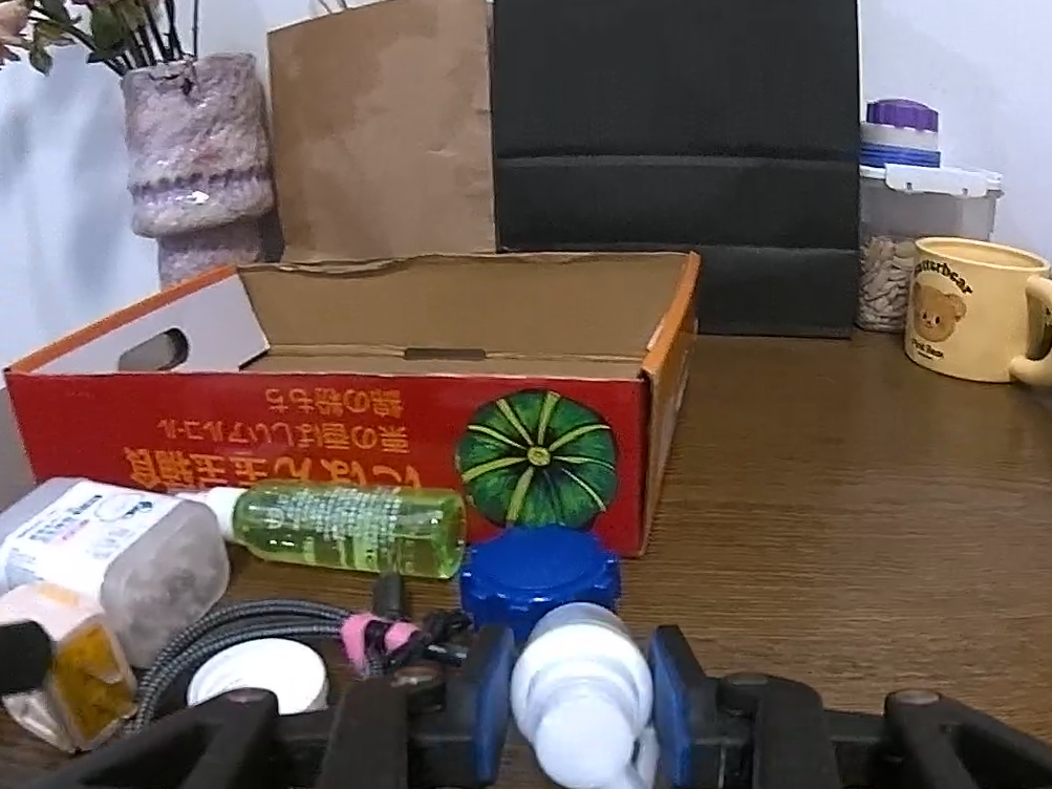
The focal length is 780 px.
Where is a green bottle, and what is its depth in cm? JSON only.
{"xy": [407, 532], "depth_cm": 26.5}
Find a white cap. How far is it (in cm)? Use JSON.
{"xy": [284, 669], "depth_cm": 20.8}
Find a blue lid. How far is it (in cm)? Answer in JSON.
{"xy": [529, 570], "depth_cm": 25.4}
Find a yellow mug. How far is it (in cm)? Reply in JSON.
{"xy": [984, 300], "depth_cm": 42.9}
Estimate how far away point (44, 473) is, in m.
0.34
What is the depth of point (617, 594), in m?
0.26
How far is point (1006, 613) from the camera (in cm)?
24.4
